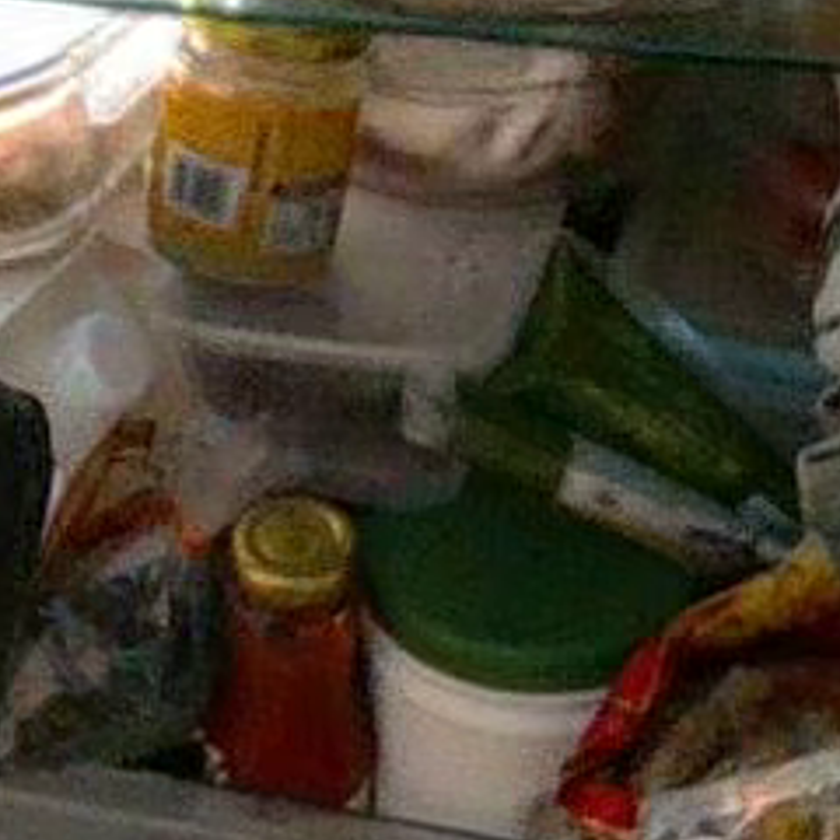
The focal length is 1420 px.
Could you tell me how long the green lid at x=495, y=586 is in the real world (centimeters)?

8.6

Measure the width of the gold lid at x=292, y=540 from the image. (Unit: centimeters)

3.5

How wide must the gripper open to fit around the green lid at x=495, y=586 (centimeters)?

5.7

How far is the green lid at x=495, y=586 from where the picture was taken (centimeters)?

41.5

